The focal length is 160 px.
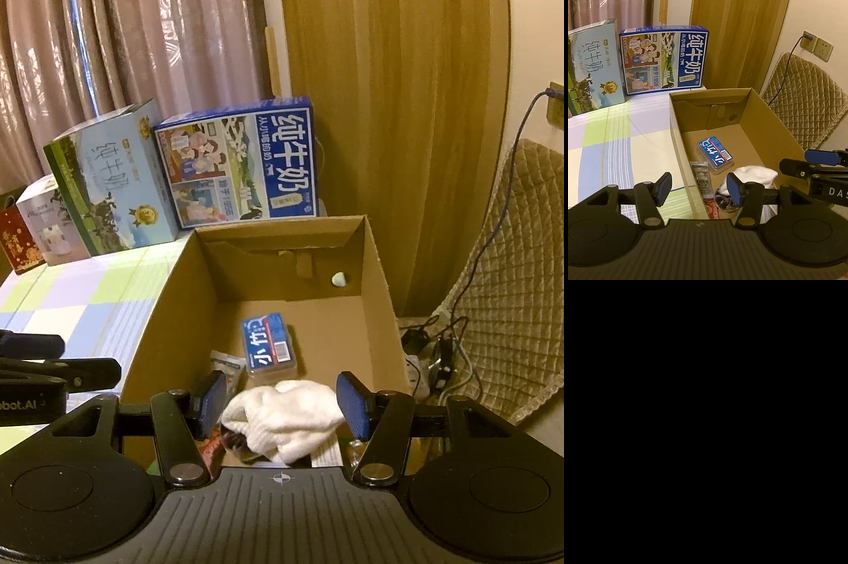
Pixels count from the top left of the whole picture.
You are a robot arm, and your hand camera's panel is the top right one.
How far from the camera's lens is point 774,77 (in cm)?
73.9

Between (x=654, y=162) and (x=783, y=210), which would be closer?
(x=783, y=210)

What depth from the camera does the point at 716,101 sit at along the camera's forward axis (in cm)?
38.3

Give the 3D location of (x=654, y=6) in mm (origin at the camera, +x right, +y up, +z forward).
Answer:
(-364, 951, 797)

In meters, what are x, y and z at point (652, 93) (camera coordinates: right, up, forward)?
(-0.200, 0.168, 0.534)

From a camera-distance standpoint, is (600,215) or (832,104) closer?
(600,215)

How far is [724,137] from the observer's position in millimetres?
445

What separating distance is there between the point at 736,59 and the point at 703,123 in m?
0.454

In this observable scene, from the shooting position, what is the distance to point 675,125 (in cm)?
29.4

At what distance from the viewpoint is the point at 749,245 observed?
48 mm

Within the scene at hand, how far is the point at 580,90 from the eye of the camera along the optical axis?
1.172 ft

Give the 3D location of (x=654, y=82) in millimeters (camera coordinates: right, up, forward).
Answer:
(-182, 198, 508)

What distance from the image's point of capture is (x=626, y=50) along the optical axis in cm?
38.5

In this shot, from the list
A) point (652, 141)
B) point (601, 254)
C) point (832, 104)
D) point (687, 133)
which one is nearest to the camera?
point (601, 254)

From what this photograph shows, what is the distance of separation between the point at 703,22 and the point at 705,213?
0.615 meters

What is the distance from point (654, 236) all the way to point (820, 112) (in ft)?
2.401

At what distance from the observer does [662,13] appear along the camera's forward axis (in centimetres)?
67.8

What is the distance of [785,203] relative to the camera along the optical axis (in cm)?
7.3

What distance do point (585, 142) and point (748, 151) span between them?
45.4 centimetres

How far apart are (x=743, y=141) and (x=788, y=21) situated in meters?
0.705

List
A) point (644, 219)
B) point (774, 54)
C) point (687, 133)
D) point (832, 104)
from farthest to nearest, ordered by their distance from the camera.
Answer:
1. point (774, 54)
2. point (832, 104)
3. point (687, 133)
4. point (644, 219)

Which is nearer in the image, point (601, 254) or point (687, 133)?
point (601, 254)

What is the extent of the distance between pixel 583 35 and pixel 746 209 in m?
0.482
